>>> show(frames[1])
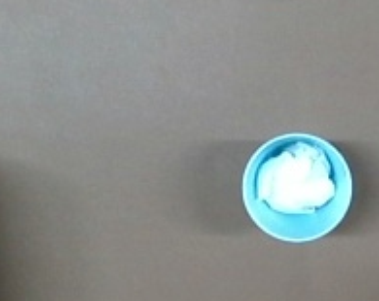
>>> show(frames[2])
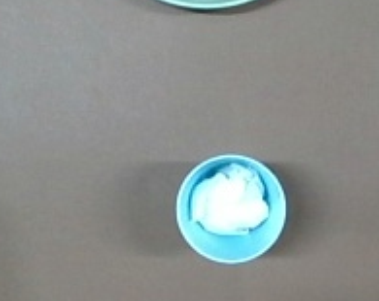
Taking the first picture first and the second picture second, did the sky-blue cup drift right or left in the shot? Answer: left
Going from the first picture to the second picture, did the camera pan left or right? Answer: right
